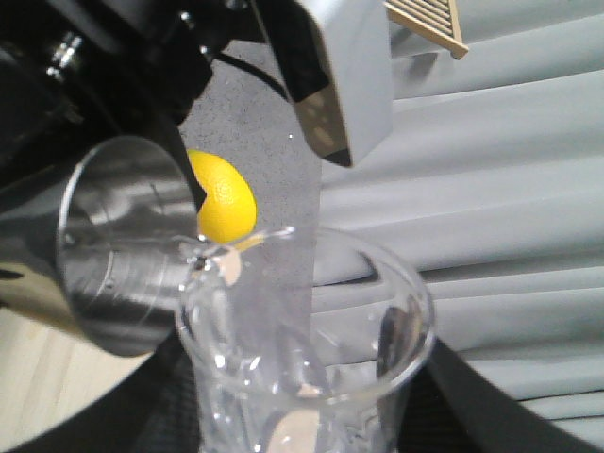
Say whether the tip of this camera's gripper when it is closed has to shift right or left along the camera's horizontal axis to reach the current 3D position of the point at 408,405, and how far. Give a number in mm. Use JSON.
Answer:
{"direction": "right", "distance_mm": 20}

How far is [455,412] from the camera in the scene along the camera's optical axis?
0.072m

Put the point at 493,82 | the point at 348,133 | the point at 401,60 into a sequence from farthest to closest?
the point at 401,60
the point at 493,82
the point at 348,133

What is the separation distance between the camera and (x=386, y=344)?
0.105 metres

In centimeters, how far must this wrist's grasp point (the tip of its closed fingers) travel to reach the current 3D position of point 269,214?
48.7

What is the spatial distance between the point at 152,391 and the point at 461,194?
72.3cm

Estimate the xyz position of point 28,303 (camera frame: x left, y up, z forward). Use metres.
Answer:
(0.064, -0.020, 0.107)

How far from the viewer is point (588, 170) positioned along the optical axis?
69.7cm

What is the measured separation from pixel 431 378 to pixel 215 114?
46.0 cm

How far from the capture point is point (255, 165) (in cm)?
58.1

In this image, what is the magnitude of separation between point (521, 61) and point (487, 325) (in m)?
0.470

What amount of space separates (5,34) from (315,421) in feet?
0.330

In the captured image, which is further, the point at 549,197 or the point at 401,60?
the point at 401,60

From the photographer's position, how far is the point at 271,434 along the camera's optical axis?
0.077 metres

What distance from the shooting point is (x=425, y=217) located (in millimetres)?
708

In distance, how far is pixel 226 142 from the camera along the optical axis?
0.519m

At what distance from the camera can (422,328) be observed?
10.3 centimetres

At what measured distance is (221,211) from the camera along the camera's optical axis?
0.340m

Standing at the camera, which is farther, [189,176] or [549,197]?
[549,197]

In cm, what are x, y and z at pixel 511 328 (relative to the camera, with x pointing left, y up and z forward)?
(-26.1, -14.3, 59.1)

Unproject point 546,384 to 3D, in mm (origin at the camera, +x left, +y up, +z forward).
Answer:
(-274, -191, 530)

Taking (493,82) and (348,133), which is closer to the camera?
(348,133)

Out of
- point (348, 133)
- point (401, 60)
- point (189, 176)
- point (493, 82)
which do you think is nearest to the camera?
point (348, 133)

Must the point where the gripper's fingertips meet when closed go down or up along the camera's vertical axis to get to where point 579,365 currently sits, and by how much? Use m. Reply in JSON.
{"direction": "down", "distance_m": 0.139}

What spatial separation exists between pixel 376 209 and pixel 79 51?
68.7 cm

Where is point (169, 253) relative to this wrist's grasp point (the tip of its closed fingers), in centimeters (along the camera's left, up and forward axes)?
(3.8, 2.2, 1.0)

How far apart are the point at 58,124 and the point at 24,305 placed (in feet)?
0.143
